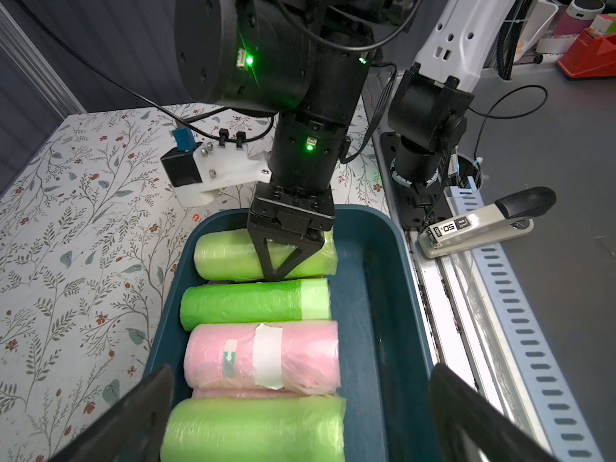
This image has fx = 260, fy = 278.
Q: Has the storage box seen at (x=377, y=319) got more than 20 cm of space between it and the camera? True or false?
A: True.
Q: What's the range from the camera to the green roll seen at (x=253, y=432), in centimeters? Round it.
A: Close to 19 cm.
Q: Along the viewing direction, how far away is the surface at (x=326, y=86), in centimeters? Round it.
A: The surface at (x=326, y=86) sits about 17 cm away.
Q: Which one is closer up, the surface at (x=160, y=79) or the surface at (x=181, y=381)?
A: Going with the surface at (x=181, y=381).
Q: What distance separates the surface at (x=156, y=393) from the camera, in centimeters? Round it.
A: Approximately 8 cm.
